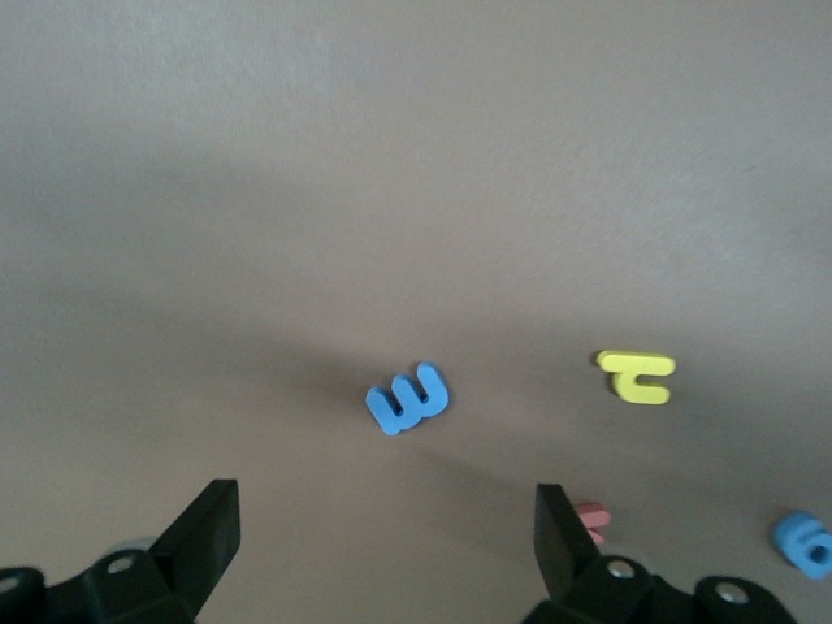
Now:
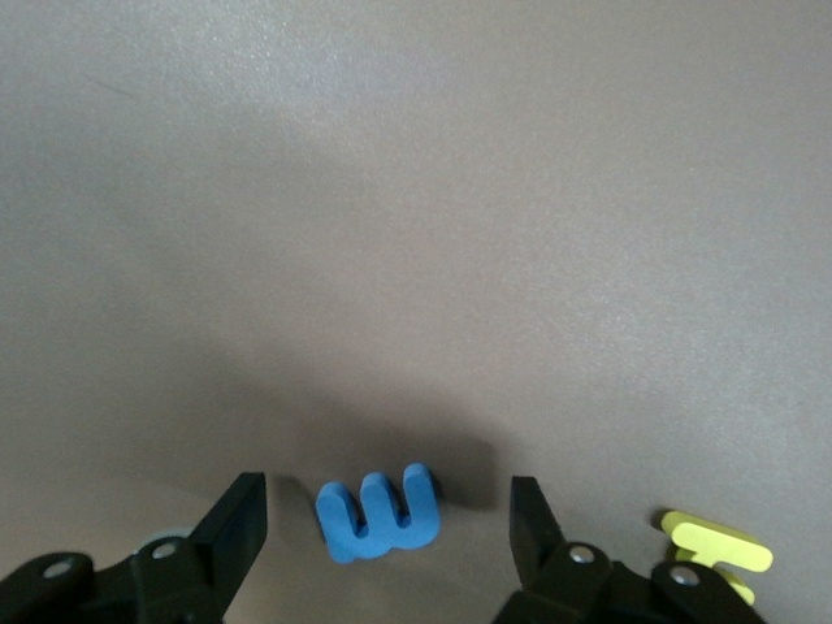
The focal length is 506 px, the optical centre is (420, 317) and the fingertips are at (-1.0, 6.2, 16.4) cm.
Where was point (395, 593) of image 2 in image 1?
[433, 447]
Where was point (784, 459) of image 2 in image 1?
[671, 297]
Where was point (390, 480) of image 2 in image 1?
[409, 376]
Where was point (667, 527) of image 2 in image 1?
[599, 360]
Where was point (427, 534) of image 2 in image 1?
[442, 404]
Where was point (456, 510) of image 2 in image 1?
[458, 382]
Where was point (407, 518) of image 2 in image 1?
[427, 397]
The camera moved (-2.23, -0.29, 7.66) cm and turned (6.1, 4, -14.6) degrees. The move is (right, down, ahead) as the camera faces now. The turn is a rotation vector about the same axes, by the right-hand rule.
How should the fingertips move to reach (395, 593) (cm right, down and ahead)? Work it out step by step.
Match in image 1: (433, 447)
Lens distortion: small
Without the rotation = (433, 447) rotated by (-6.1, -4, 14.6) degrees = (356, 501)
Disparity in y = 501 - 593 = -92 px
Pixels from centre = 501 - 317 = 184 px
Depth = (focal length · move down - pixels from centre · move ahead) / disparity = (506 · (-0.29) - 184 · 7.66) / (-92) = (-146.74 - 1409.44) / (-92) = -1556.18 / (-92) = 16.9 cm
Right of the camera = (x - centre x) · depth / focal length = (395 - 420) · 16.9 / 506 = -0.8 cm
Down from the camera = (y - centre y) · depth / focal length = (593 - 317) · 16.9 / 506 = 9.2 cm
Offset = (right, down, depth) - fingertips = (-0.8, 9.2, 16.9) - (-1.0, 6.2, 16.4) = (0.2, 3.0, 0.5) cm
If I closed now, would that point be between the fingertips? no
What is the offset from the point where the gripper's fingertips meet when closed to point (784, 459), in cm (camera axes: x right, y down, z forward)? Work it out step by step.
Match in image 1: (671, 297)
Lens distortion: small
Without the rotation = (671, 297) rotated by (-6.1, -4, 14.6) degrees = (621, 408)
Disparity in x = 621 - 784 = -163 px
Pixels from centre = 621 - 420 = 201 px
Depth = (focal length · move right - pixels from centre · move ahead) / disparity = (506 · (-2.23) - 201 · 7.66) / (-163) = (-1128.38 - 1539.66) / (-163) = -2668.04 / (-163) = 16.4 cm
Right of the camera ≈ 12.0 cm
Down from the camera ≈ 4.7 cm
Offset = (right, down, depth) - fingertips = (12.0, 4.7, 16.4) - (-1.0, 6.2, 16.4) = (13.0, -1.5, 0.0) cm
If I closed now, would that point be between the fingertips? no
